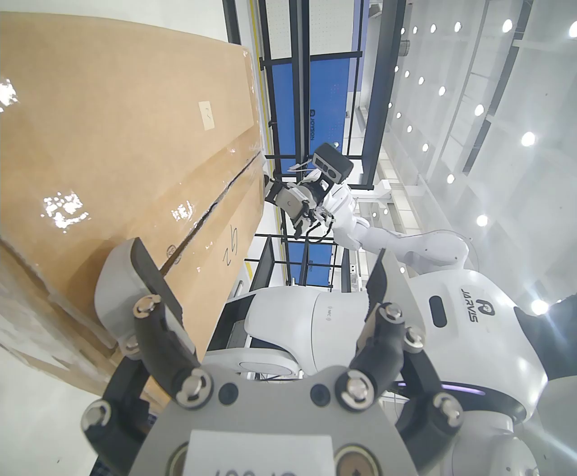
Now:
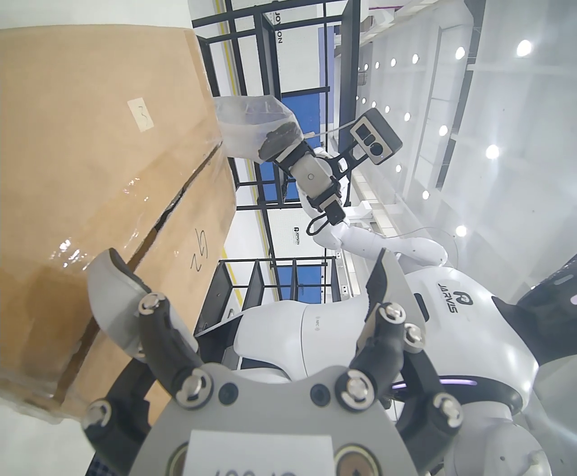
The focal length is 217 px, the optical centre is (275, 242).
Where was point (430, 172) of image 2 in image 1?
[459, 154]
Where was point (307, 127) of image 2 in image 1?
[332, 96]
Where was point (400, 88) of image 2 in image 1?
[437, 58]
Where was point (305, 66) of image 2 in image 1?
[338, 27]
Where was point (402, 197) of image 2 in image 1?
[425, 178]
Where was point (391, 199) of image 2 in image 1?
[413, 180]
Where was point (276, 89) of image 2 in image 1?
[305, 50]
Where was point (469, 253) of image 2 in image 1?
[487, 243]
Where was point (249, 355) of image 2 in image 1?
[258, 336]
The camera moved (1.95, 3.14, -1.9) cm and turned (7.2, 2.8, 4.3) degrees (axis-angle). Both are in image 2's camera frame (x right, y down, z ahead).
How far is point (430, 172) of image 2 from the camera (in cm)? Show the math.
Match in image 1: (459, 154)
Lens distortion: too large to triangulate
Depth by eye ~ 443.7 cm
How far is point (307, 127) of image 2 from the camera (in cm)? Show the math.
Match in image 1: (332, 96)
Lens distortion: small
Corrected for the turn = (332, 96) rotated by (-7.2, -2.8, -4.3) degrees = (308, 131)
Parallax in y = 131 - 127 = 4 px, too small to triangulate
Depth by eye ~ 282.0 cm
